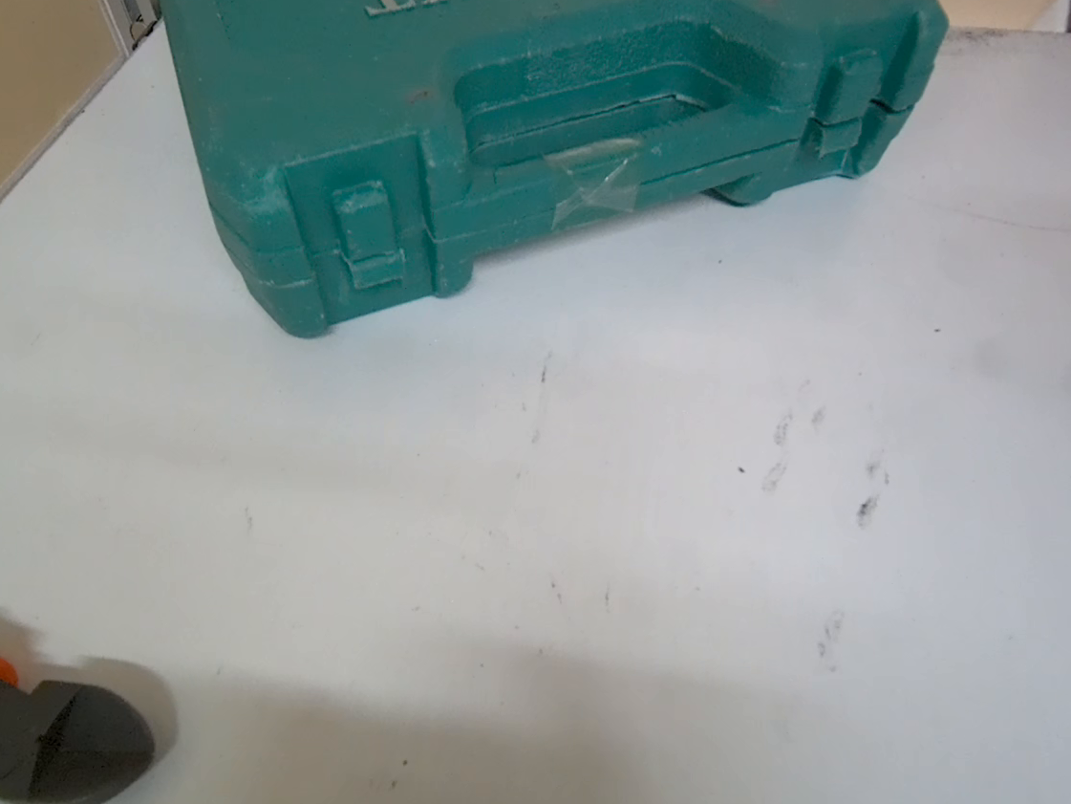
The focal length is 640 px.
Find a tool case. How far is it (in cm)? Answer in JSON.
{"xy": [447, 94], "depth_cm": 18.3}
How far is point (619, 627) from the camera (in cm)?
15.6
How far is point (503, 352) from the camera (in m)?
0.20
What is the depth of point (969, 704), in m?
0.14
